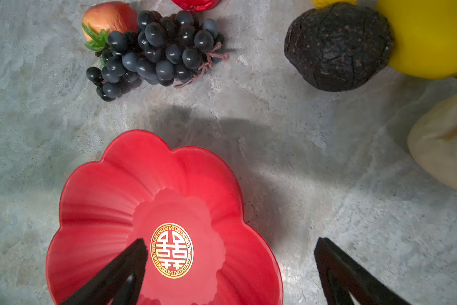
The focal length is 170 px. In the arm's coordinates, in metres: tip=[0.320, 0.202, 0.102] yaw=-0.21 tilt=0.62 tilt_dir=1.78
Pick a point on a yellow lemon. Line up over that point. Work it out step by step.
Yellow lemon: pixel (428, 37)
Where the gripper would land: (244, 222)
Error right in the picture ≈ 0.127 m
Error up in the picture ≈ 0.122 m
Picture right, in the arm's axes = (cos(yaw), sin(yaw)) = (cos(-0.21), sin(-0.21)) = (0.978, -0.208)
Picture up, in the arm's axes = (-sin(yaw), cos(yaw)) = (0.208, 0.978)
Move = error right × picture right + error up × picture up = 0.127 × (0.978, -0.208) + 0.122 × (0.208, 0.978) = (0.150, 0.093) m
New position = tip + move = (0.320, 0.202) + (0.150, 0.093) = (0.470, 0.295) m
Length of the move = √(0.150² + 0.093²) = 0.176 m
Lined up already (within 0.02 m)? 0.176 ≥ 0.02, so no
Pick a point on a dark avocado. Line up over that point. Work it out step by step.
Dark avocado: pixel (336, 47)
Where the gripper would land: (244, 222)
Error right in the picture ≈ 0.070 m
Error up in the picture ≈ 0.121 m
Picture right, in the arm's axes = (cos(yaw), sin(yaw)) = (cos(-0.21), sin(-0.21)) = (0.978, -0.208)
Picture up, in the arm's axes = (-sin(yaw), cos(yaw)) = (0.208, 0.978)
Move = error right × picture right + error up × picture up = 0.070 × (0.978, -0.208) + 0.121 × (0.208, 0.978) = (0.094, 0.104) m
New position = tip + move = (0.320, 0.202) + (0.094, 0.104) = (0.414, 0.306) m
Length of the move = √(0.094² + 0.104²) = 0.140 m
Lined up already (within 0.02 m)? 0.140 ≥ 0.02, so no
